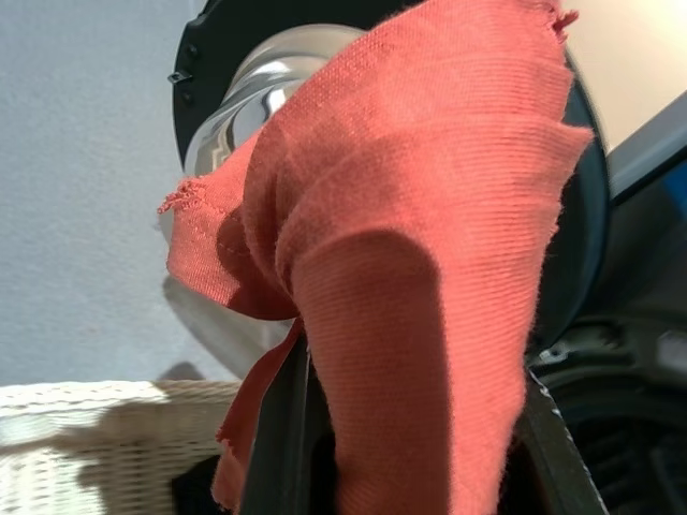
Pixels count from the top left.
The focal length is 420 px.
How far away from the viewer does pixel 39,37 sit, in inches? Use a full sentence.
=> Pixel 39,37 appears at a camera distance of 32.4 inches.
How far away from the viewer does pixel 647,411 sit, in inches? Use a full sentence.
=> Pixel 647,411 appears at a camera distance of 12.3 inches.
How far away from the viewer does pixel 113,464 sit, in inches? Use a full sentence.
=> Pixel 113,464 appears at a camera distance of 11.2 inches.
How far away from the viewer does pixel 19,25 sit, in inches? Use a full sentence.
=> Pixel 19,25 appears at a camera distance of 32.2 inches.
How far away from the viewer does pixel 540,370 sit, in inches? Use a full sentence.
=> Pixel 540,370 appears at a camera distance of 14.9 inches.
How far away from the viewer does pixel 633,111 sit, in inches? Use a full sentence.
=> Pixel 633,111 appears at a camera distance of 11.5 inches.
